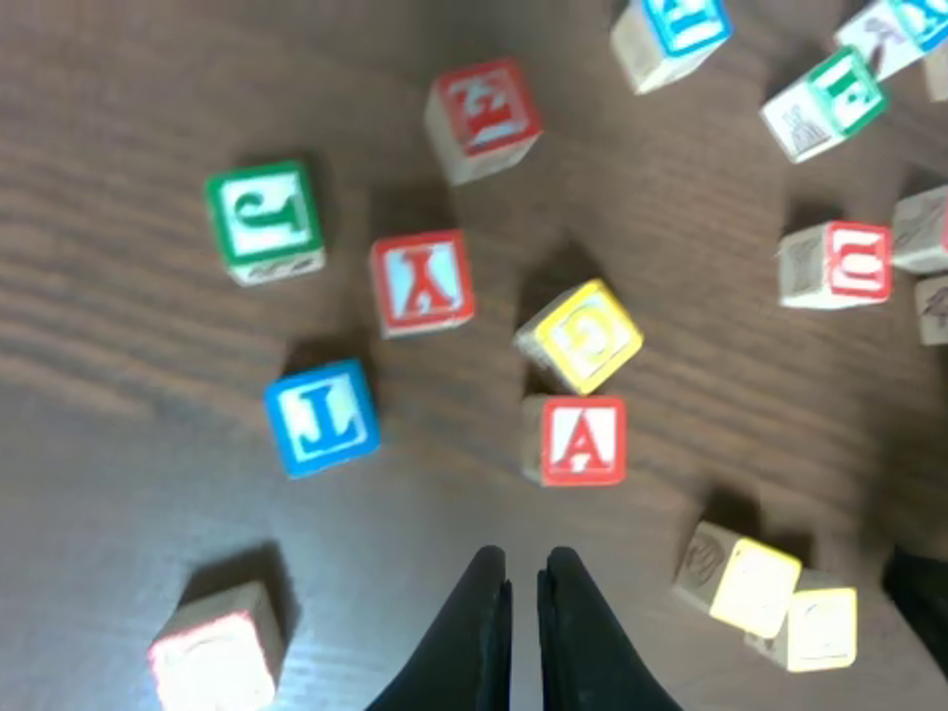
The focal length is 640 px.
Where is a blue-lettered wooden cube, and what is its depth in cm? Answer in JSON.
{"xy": [320, 405], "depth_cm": 20.3}
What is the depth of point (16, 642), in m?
0.206
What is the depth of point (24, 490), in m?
0.208
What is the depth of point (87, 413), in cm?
21.4
